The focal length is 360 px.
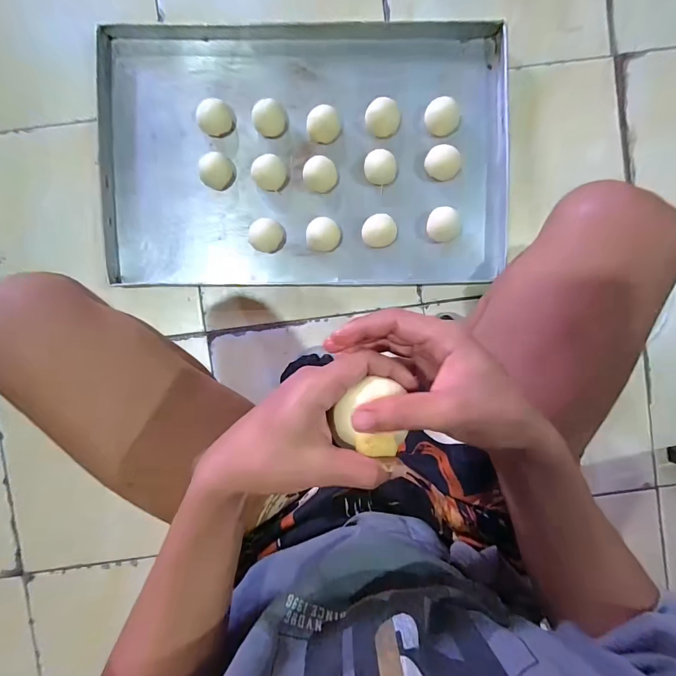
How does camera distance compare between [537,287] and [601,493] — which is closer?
[537,287]

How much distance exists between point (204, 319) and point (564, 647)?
0.63m

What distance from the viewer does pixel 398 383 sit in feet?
0.80

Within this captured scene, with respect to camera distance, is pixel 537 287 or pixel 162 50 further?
pixel 162 50

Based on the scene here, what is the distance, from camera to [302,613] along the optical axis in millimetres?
280

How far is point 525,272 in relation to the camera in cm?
30.5

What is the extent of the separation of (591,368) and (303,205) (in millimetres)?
525

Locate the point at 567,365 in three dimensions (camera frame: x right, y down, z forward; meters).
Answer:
(0.179, 0.022, 0.282)

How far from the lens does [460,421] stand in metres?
0.21

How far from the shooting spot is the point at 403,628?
24.5cm

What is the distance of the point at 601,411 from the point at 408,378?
0.20 meters

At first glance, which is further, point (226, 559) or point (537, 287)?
point (537, 287)

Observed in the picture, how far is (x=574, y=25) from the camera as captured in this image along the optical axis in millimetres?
636

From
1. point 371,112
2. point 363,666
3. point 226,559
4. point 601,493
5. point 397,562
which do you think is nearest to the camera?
point 363,666

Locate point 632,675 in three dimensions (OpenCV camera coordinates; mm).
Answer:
(176, 202, 216)

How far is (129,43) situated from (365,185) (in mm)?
490

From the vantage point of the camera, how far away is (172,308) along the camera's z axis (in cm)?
66.9

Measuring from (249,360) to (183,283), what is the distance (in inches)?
7.28

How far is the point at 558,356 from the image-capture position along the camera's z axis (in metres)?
0.28

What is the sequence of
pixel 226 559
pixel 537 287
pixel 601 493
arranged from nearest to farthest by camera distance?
pixel 226 559
pixel 537 287
pixel 601 493

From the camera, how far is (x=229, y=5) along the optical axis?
2.197ft

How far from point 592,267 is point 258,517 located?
0.36m

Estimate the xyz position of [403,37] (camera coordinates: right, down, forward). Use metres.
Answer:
(0.122, -0.558, 0.672)
